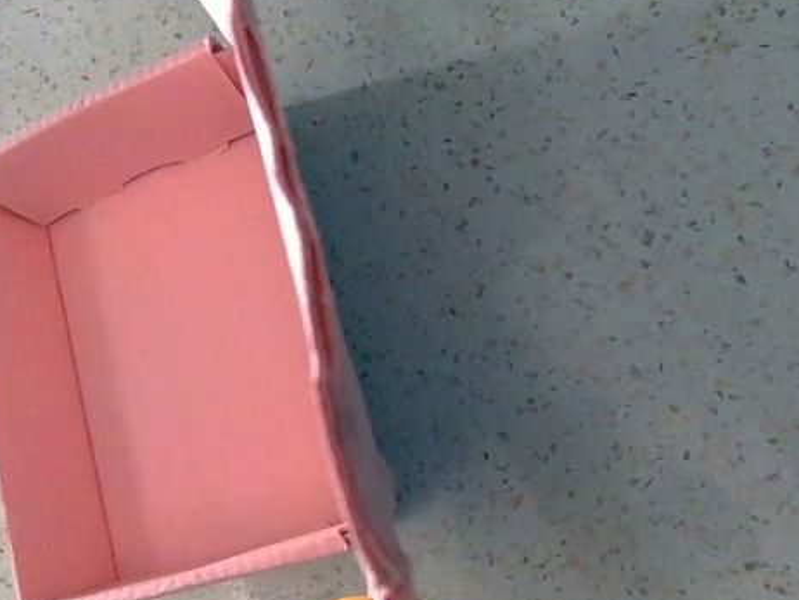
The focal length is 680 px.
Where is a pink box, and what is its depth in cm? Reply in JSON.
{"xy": [166, 462], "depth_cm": 23.5}
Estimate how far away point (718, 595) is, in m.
0.19
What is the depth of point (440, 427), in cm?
21.6
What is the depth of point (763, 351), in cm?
19.1
